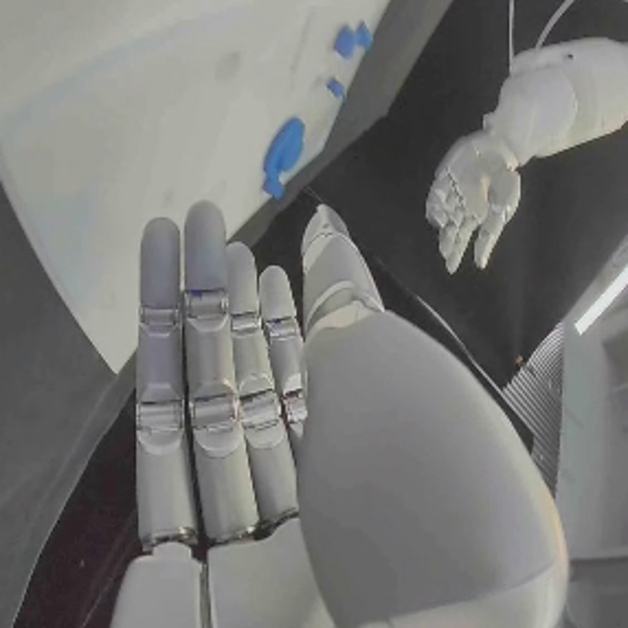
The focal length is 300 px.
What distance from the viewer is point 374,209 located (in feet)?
3.006

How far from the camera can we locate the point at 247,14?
0.441 ft

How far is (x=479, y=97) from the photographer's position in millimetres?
602

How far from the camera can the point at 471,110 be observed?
634 mm

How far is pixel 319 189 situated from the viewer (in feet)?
3.107

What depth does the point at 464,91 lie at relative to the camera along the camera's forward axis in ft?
2.010
